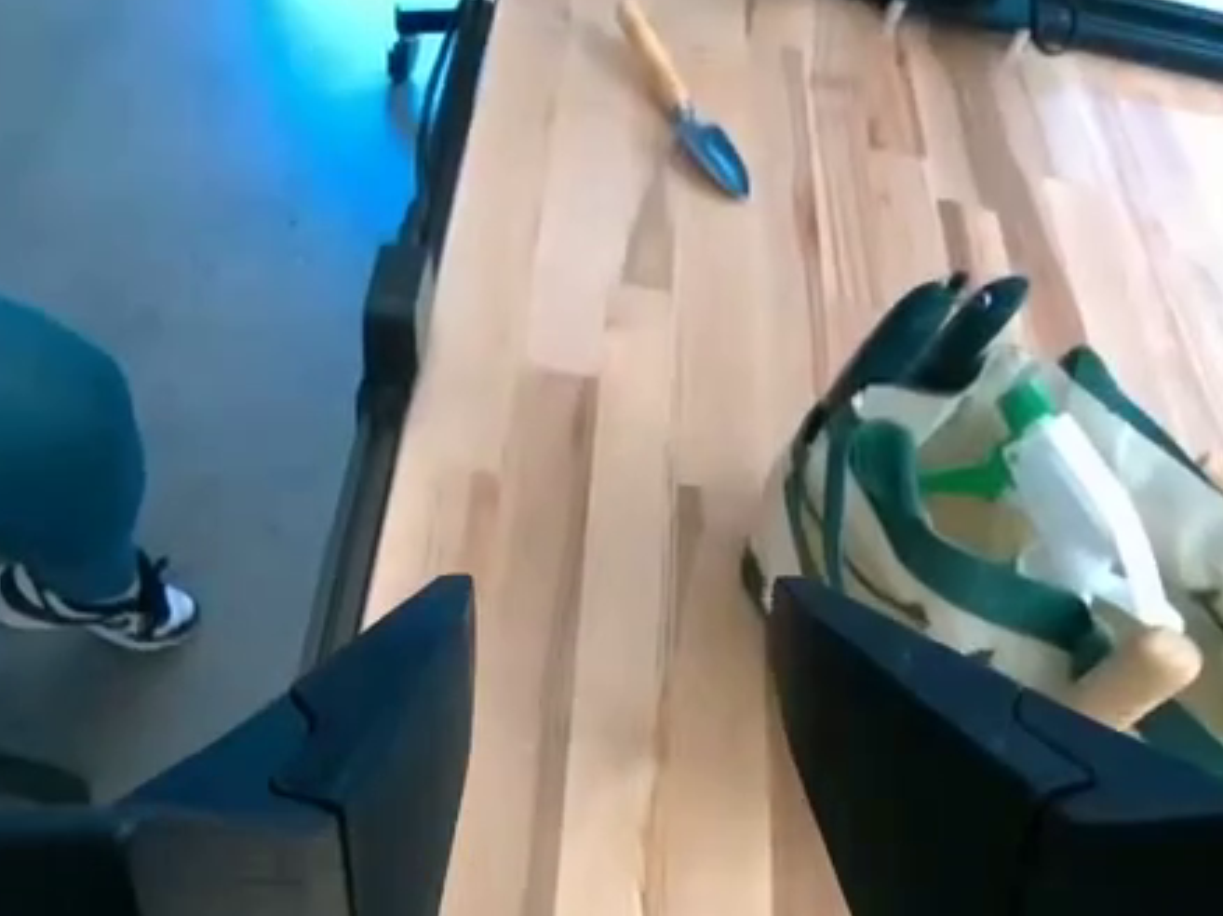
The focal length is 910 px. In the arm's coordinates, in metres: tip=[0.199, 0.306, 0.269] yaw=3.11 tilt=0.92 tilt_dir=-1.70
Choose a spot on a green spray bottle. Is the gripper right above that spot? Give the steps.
Green spray bottle: pixel (1031, 481)
Where the gripper would land: (486, 889)
Gap right in the image: about 0.173 m
Gap up in the image: about 0.115 m
Image right, in the arm's axes = (cos(yaw), sin(yaw)) = (cos(3.11), sin(3.11)) = (-1.000, 0.032)
Image up, in the arm's axes = (-sin(yaw), cos(yaw)) = (-0.032, -1.000)
Move = gap right * image right + gap up * image up = 0.173 * (-1.000, 0.032) + 0.115 * (-0.032, -1.000) = (-0.177, -0.109) m
Target = tip + move = (0.199, 0.306) + (-0.177, -0.109) = (0.022, 0.197) m
Distance to move = sqrt((-0.177)^2 + (-0.109)^2) = 0.208 m
Lined up (within 0.02 m)? 0.208 >= 0.02, so no
